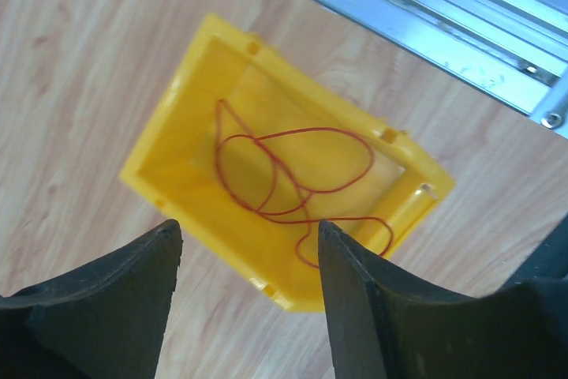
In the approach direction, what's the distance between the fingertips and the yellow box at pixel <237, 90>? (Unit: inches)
6 inches.

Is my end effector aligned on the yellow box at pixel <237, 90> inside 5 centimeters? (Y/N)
Y.

